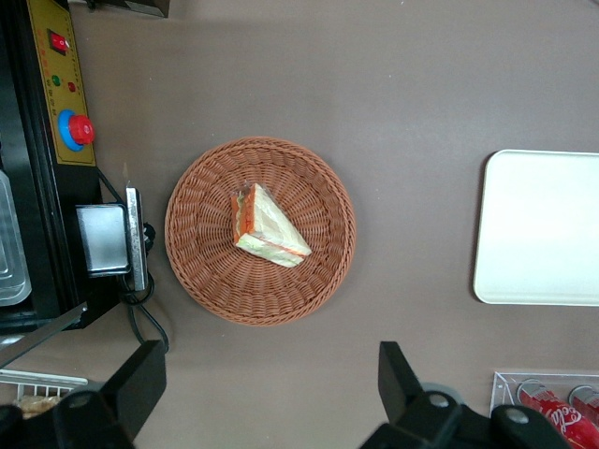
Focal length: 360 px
Operator: If the sandwich had been mistakenly moved to exactly where the red button at (75, 129) is, which way would it need to go back in the image, left or right?
Robot: Right
Operator: Turn the picture a full 360 degrees. Is the sandwich now to the left or right of the red button at (75, 129)?
Robot: Right
Operator: Which one is the better candidate to be covered up by placing the other over it, the sandwich or the round brown wicker basket at (207, 270)?
Robot: The sandwich
Operator: If the photo is revealed on screen with a downward wipe, which of the sandwich or the red button at (75, 129) shows up first?
Robot: The red button
Operator: Held at the same distance in front of a wrist camera, which would block less of the view, the round brown wicker basket at (207, 270) or the sandwich?
Robot: The sandwich
